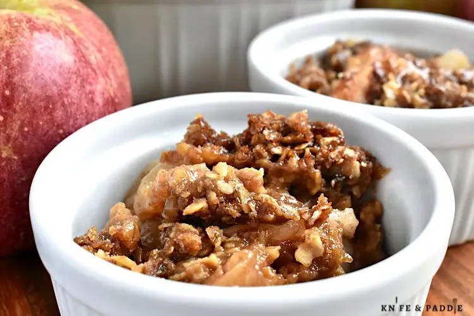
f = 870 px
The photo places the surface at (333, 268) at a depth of 181 millimeters.
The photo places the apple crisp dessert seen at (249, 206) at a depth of 182 millimeters.
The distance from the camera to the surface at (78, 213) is 195 millimeters.
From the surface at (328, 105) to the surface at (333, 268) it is 53 millimeters.
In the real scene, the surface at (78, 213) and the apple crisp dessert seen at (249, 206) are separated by 41 millimeters, point to point.
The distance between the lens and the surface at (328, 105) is 219 millimeters.
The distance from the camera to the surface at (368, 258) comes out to 200 millimeters.
